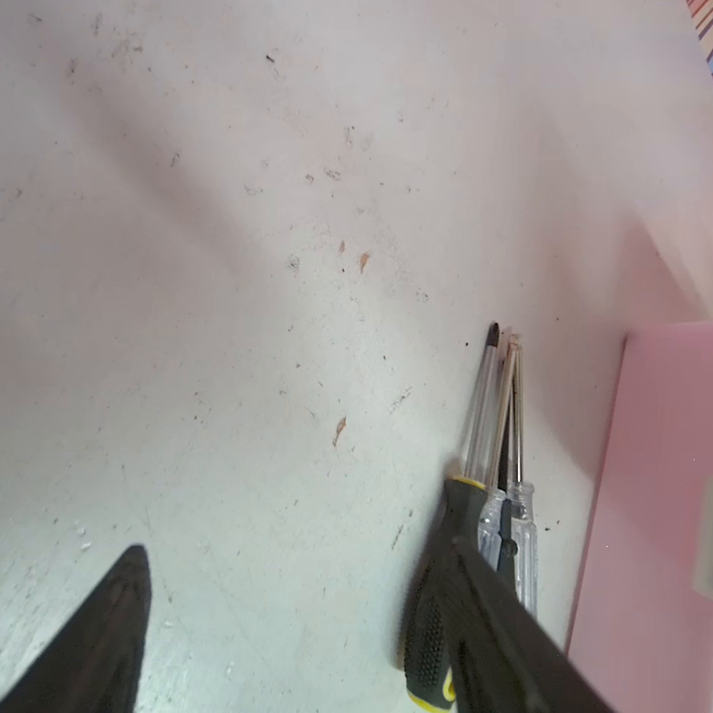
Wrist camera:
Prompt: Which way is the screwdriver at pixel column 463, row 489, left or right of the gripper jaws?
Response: right

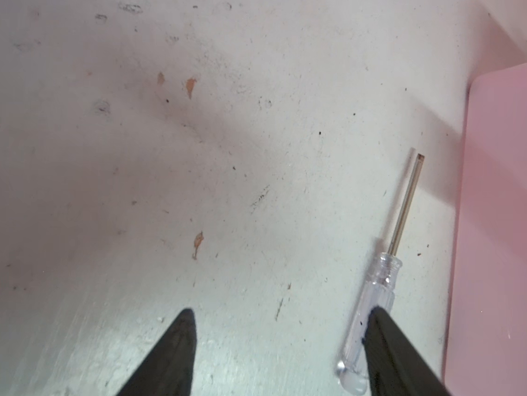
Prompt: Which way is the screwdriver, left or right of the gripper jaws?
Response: right

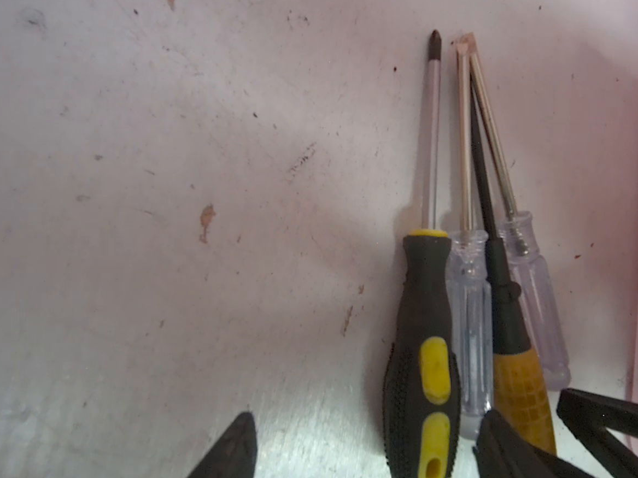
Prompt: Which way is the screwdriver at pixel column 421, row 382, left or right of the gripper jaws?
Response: right

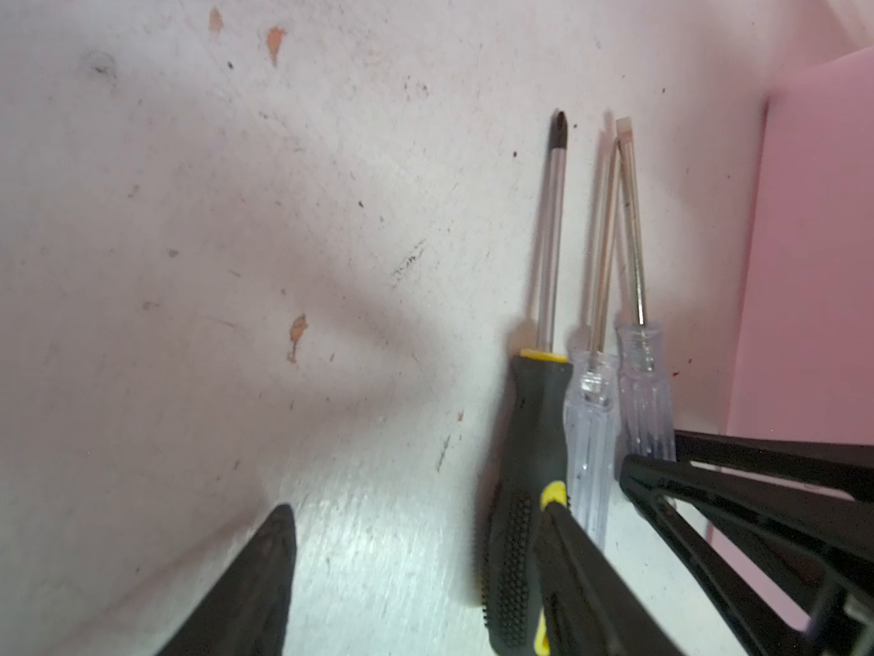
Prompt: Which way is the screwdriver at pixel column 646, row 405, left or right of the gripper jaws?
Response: right

